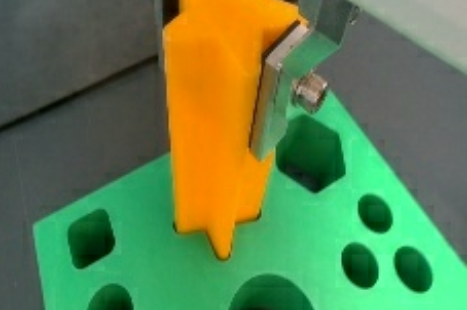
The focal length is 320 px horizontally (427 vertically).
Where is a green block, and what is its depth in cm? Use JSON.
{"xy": [369, 294], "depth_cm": 18.4}
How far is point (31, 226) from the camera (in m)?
0.263
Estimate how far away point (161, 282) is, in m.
0.190
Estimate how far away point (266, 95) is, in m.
0.117
